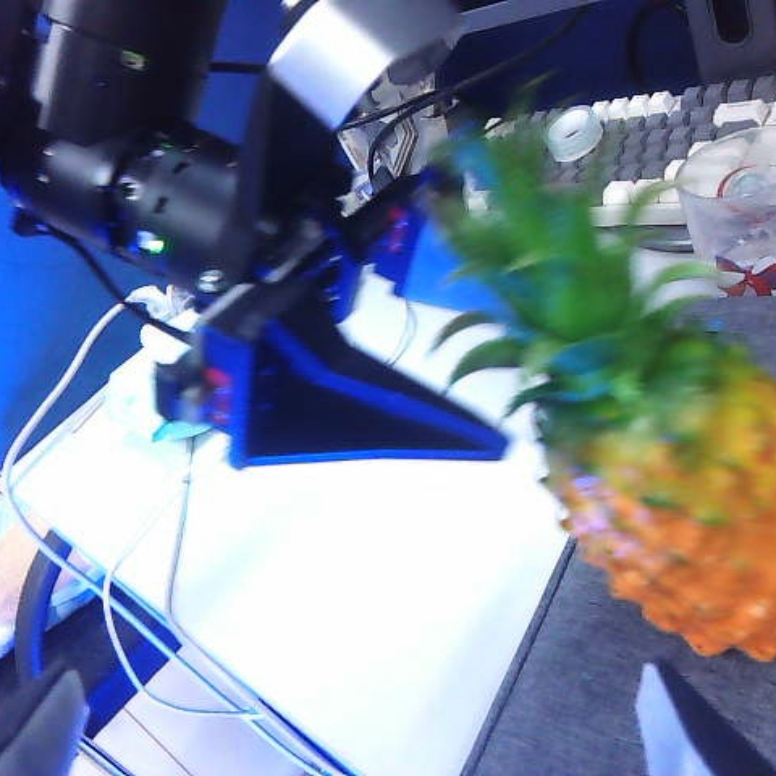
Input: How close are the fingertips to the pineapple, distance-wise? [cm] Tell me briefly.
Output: It measures 16.0 centimeters.
